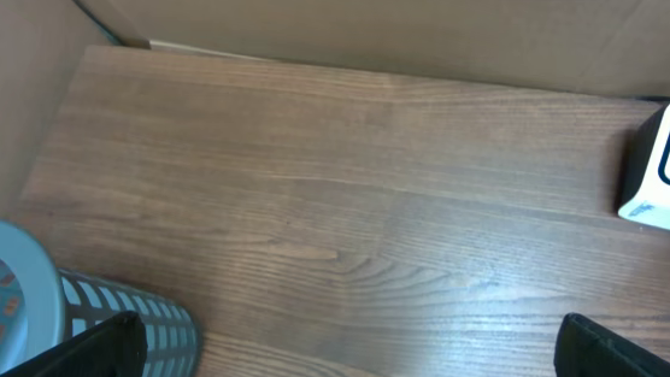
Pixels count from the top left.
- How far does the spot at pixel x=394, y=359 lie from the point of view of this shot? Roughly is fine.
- It's 43 centimeters away.
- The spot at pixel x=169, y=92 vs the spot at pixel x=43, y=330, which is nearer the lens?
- The spot at pixel x=43, y=330 is closest.
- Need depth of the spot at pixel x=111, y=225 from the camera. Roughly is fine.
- Around 54 centimeters.
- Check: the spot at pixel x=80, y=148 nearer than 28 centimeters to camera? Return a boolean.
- false
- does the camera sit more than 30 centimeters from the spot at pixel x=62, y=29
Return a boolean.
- true
